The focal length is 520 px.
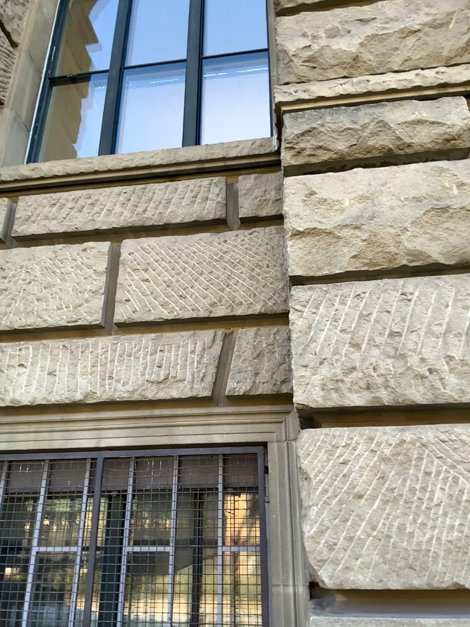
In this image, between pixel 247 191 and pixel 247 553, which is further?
pixel 247 191

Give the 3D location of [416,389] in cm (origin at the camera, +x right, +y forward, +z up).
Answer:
(57, 161, -26)

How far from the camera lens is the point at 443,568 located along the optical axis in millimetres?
1413

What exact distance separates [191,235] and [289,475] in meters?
1.17

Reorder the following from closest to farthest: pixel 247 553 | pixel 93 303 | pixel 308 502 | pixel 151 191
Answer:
1. pixel 308 502
2. pixel 247 553
3. pixel 93 303
4. pixel 151 191

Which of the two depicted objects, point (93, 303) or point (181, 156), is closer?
point (93, 303)

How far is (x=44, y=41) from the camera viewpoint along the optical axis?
3578 millimetres

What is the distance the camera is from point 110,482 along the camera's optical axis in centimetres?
222

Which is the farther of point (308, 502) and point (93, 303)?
point (93, 303)

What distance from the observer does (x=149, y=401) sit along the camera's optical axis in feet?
7.13

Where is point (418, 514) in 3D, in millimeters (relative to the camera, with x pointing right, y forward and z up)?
(524, 1472, -588)

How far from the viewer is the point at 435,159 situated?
80.0 inches

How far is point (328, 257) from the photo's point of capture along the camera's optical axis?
75.5 inches

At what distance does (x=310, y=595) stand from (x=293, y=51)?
7.36 feet

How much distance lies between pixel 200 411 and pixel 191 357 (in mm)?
230

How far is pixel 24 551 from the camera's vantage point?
2.06 meters

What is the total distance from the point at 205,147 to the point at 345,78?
761mm

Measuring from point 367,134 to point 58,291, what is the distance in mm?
1532

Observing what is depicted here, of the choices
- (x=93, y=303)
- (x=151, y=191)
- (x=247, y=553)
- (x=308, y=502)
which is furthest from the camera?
(x=151, y=191)

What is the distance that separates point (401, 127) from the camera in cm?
205

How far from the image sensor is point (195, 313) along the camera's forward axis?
228 centimetres

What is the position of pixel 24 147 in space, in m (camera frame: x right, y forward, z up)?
(-1.32, 3.28, 1.01)

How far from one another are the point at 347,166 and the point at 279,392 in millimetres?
958
